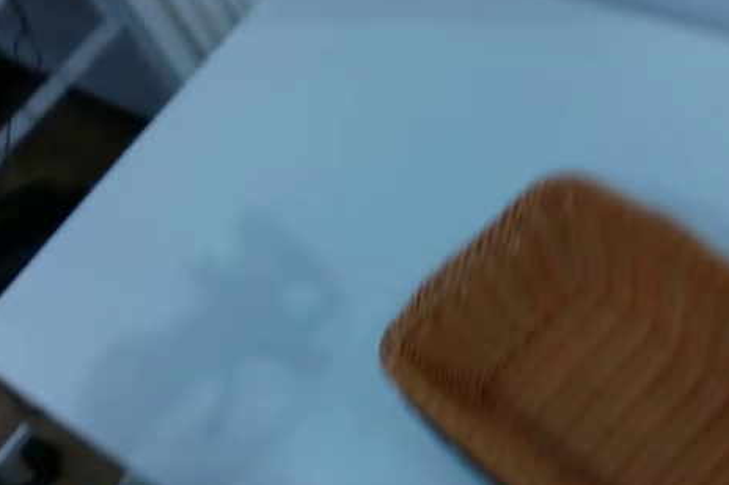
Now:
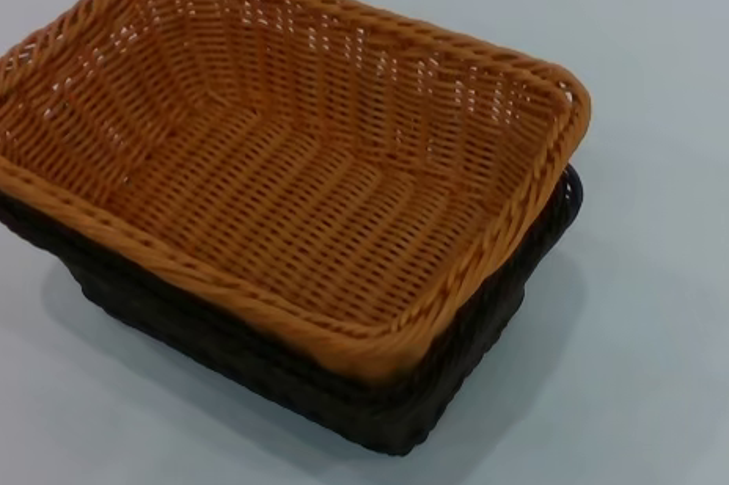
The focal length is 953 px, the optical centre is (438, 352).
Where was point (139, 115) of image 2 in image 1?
[521, 305]
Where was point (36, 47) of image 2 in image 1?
[449, 275]
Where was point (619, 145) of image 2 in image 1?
out of view
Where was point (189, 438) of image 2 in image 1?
out of view
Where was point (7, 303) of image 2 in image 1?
[406, 444]
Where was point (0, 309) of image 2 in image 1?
[402, 449]
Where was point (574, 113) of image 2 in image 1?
out of view
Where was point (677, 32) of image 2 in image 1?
out of view
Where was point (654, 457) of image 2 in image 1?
out of view
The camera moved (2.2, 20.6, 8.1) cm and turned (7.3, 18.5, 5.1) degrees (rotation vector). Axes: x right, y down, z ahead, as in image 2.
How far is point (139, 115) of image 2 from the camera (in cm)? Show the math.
Match in image 1: (521, 305)
Lens distortion: small
Without the rotation = (521, 305) rotated by (-7.3, -18.5, -5.1) degrees = (210, 435)
Shift in y = 435 - 115 = 320 px
Pixels from centre = 435 - 352 = 83 px
Depth = (focal length · move down - pixels from centre · move ahead) / shift = (953 · 20.6 - 83 · 8.1) / 320 = (19631.8 - 672.3) / 320 = 18959.5 / 320 = 59.2 cm
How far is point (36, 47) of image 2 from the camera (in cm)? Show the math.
Match in image 1: (449, 275)
Lens distortion: small
Without the rotation = (449, 275) rotated by (-7.3, -18.5, -5.1) degrees = (130, 410)
Shift in y = 410 - 47 = 363 px
Pixels from centre = 410 - 352 = 58 px
Depth = (focal length · move down - pixels from centre · move ahead) / shift = (953 · 20.6 - 58 · 8.1) / 363 = (19631.8 - 469.8) / 363 = 19162 / 363 = 52.8 cm
